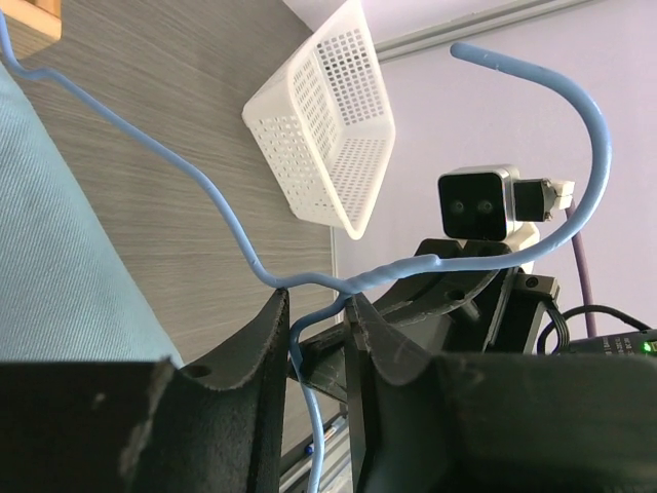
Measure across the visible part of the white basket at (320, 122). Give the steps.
Real size ≈ 26.1 cm
Edges: (298, 49), (355, 238)
Apparent size = √((355 − 298)² + (238 − 49)²) = 197 px
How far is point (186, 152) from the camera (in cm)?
44.9
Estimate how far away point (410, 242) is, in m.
0.80
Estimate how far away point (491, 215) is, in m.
0.23
